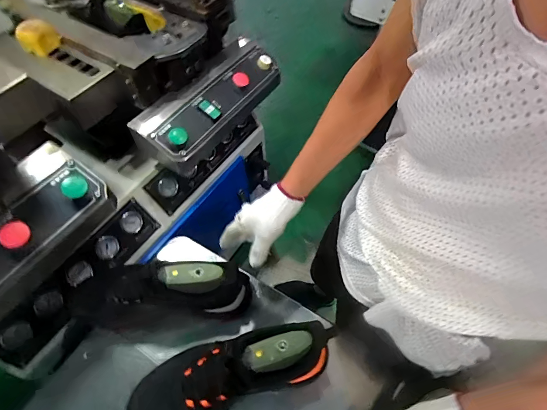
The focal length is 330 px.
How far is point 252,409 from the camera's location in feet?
1.897

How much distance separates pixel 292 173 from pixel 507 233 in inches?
12.22

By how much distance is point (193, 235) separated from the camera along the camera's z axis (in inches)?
42.02

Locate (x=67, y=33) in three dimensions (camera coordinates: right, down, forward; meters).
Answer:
(-0.456, -0.381, 0.722)

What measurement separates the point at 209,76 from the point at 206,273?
0.504 m

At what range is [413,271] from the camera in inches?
15.42

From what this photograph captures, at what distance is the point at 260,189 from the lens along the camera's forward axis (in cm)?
127.7

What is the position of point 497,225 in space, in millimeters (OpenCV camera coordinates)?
(175, 16, 254)

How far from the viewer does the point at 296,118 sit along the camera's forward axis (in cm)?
225.9

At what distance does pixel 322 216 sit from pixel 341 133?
3.511 ft

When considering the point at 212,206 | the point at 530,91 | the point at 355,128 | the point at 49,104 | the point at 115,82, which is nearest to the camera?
the point at 530,91

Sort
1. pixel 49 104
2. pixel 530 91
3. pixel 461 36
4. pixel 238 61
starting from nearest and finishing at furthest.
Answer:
pixel 530 91, pixel 461 36, pixel 49 104, pixel 238 61

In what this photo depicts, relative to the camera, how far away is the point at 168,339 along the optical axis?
2.108ft

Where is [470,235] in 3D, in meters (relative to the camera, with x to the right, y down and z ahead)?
(0.179, 0.028, 0.295)

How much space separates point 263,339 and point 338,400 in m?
0.214

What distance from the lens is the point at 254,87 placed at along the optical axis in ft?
2.770

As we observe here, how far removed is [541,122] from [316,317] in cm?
54.4

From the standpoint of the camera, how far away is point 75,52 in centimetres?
71.9

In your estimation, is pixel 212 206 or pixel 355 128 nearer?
pixel 355 128

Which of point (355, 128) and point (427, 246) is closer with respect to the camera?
point (427, 246)

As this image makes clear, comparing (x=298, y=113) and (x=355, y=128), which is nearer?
(x=355, y=128)

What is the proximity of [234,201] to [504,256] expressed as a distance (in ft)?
3.015

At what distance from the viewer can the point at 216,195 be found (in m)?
1.010
